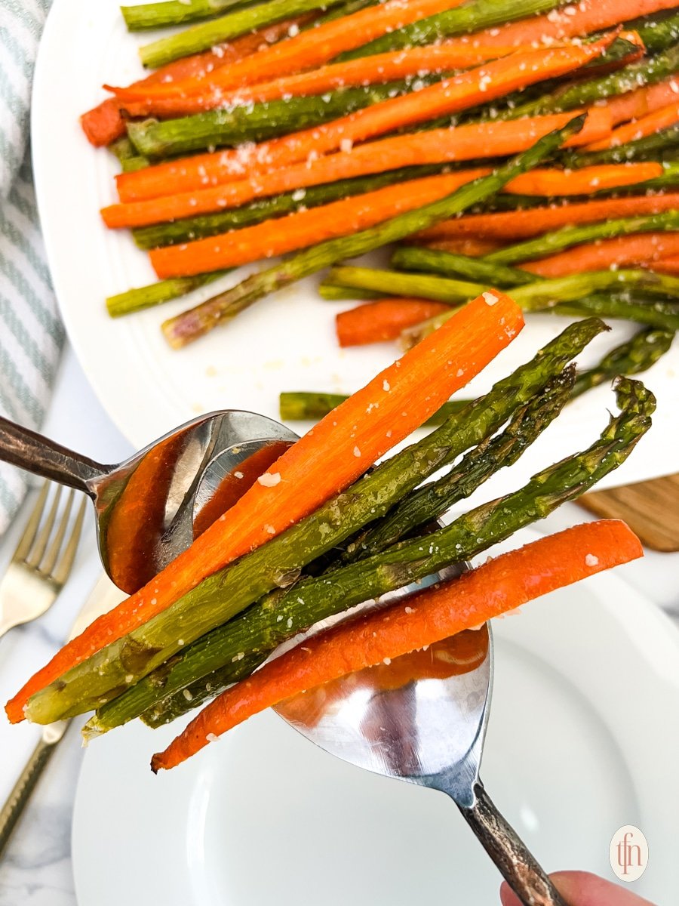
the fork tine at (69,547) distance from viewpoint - 17.5 inches
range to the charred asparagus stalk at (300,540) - 13.0 inches
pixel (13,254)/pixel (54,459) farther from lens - Pixel (13,254)
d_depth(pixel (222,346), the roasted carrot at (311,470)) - 5.2 inches
